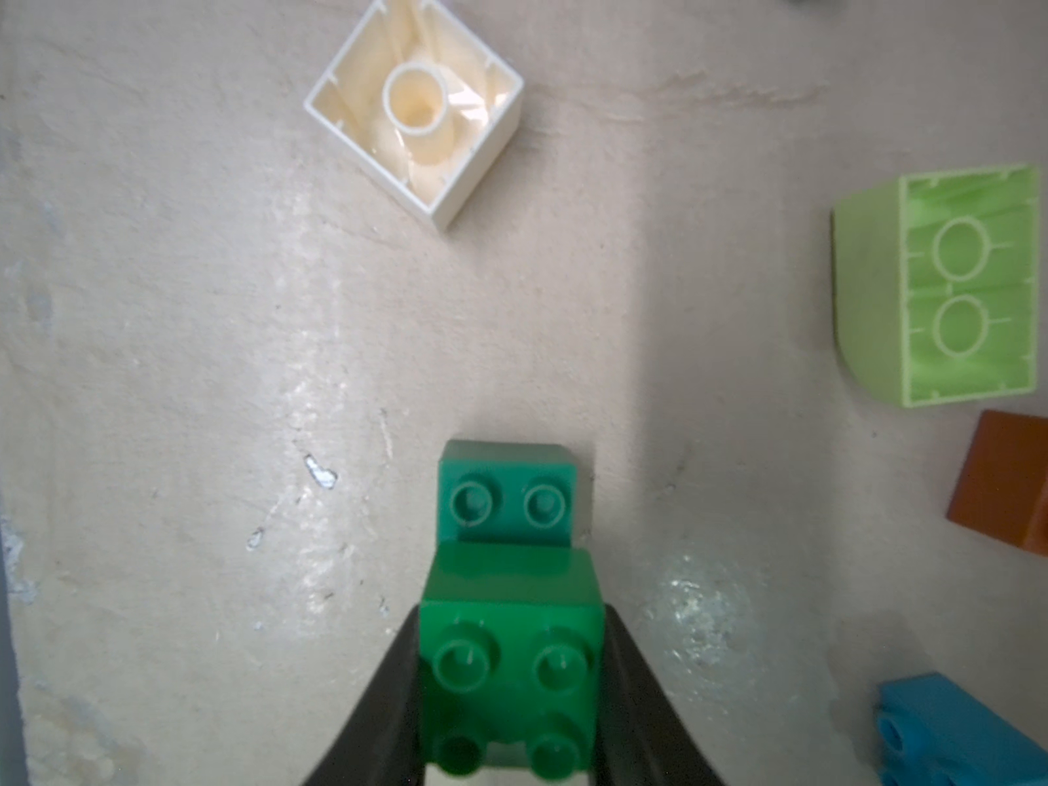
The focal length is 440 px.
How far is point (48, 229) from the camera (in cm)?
10.7
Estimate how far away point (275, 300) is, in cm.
11.1
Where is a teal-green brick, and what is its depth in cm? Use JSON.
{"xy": [507, 493], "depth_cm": 9.9}
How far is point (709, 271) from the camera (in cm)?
11.7
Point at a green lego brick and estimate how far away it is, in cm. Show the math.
Pixel: (510, 680)
Endpoints: (420, 656), (598, 665)
Apparent span = √((598 - 420)² + (665 - 656)²) = 178 px
True span ≈ 3.2 cm
Distance = focal length × true span / apparent span = 440 × 3.2 / 178 = 7.9 cm
